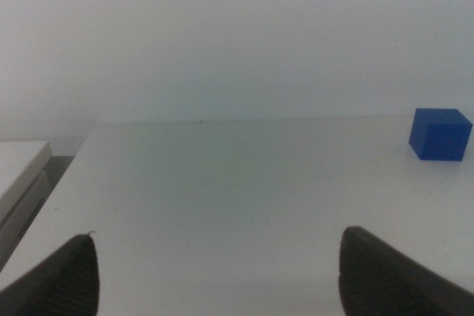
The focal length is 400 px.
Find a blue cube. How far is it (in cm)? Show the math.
Location: (440, 134)
Edges: (439, 161), (441, 109)
Span in pixels = √((441 - 439)² + (161 - 109)²) = 52 px
True span ≈ 6.6 cm
Distance from the camera = focal length · true span / span in pixels = 400 · 6.6 / 52 = 50.8 cm
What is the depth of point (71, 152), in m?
0.684
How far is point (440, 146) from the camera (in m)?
0.486
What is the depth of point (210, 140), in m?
0.580
